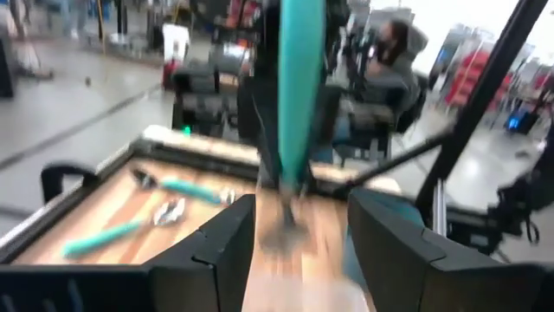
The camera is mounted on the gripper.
How far left/right must the TCP travel to sit in line with the teal handle at (78, 247)? I need it in cm. Roughly is fine. -> left by 31 cm
how far up or down should you move the gripper, in its own frame, to line up on the teal handle at (78, 247)? I need it in cm. Roughly is fine. -> down by 21 cm
Ignoring left-right and up-down, how far ahead of the fingers along the tool axis is the teal handle at (78, 247)? I need it in cm. Roughly is fine. -> 24 cm
